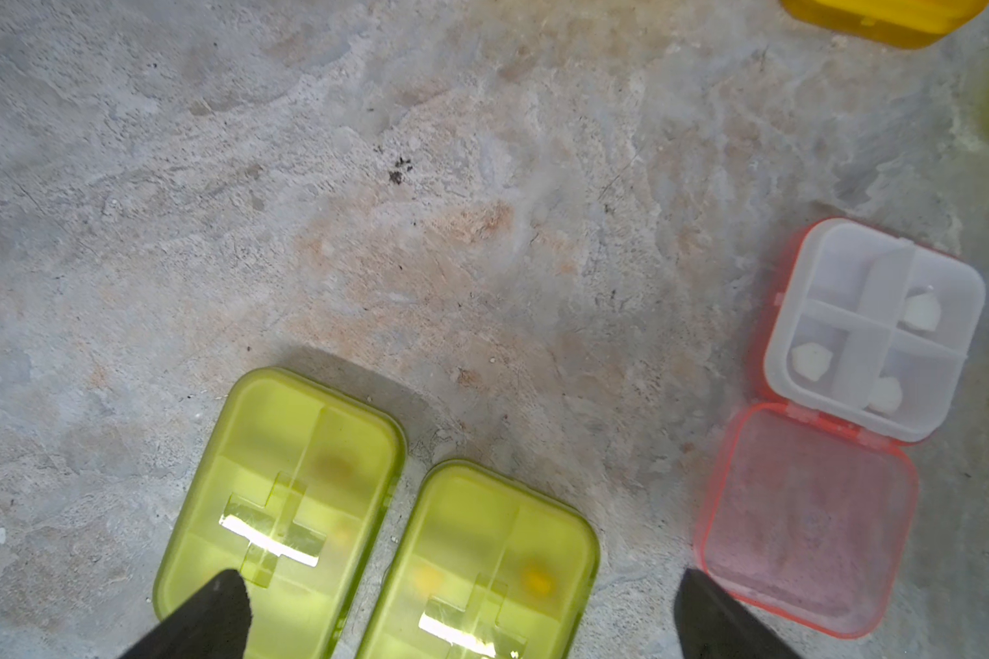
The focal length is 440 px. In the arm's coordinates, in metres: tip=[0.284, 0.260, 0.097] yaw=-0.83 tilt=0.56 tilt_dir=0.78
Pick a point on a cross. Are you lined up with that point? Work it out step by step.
Cross: pixel (470, 628)
Going straight down, the gripper lands at: (459, 504)
Error right in the picture ~ 0.005 m
Error up in the picture ~ -0.040 m
Picture right, in the arm's axes = (cos(yaw), sin(yaw)) = (cos(-0.83), sin(-0.83)) = (0.675, -0.738)
Picture up, in the arm's axes = (-sin(yaw), cos(yaw)) = (0.738, 0.675)
Move = error right * picture right + error up * picture up = 0.005 * (0.675, -0.738) + (-0.040) * (0.738, 0.675) = (-0.026, -0.031) m
New position = tip + move = (0.284, 0.260) + (-0.026, -0.031) = (0.258, 0.229) m
Distance to move = sqrt((-0.026)**2 + (-0.031)**2) = 0.040 m
Lined up (within 0.02 m)? 0.040 >= 0.02, so no
